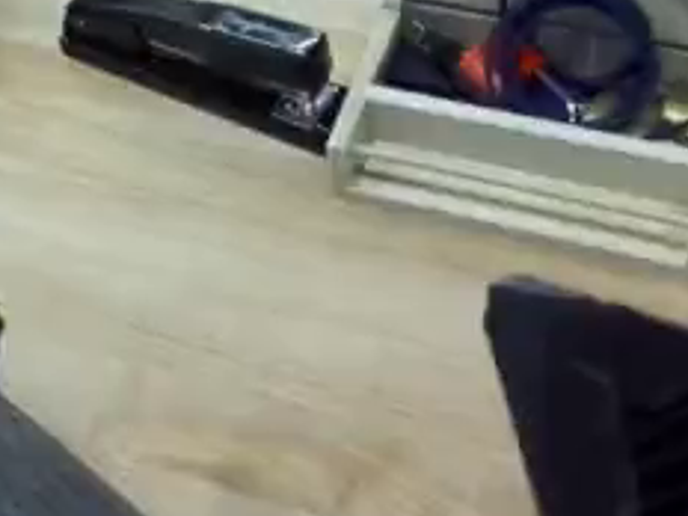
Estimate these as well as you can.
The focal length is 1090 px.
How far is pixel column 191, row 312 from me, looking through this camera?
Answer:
About 532 millimetres.
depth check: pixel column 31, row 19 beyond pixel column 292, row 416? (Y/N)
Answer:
Y.
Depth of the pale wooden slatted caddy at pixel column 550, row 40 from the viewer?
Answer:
About 554 millimetres.
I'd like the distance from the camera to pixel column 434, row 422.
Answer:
About 496 millimetres.
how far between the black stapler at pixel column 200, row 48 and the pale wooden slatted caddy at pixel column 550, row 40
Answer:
About 179 millimetres.
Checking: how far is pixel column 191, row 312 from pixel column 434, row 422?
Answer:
About 130 millimetres.
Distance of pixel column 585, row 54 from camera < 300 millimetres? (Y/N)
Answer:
N.
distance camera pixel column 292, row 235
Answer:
About 553 millimetres.
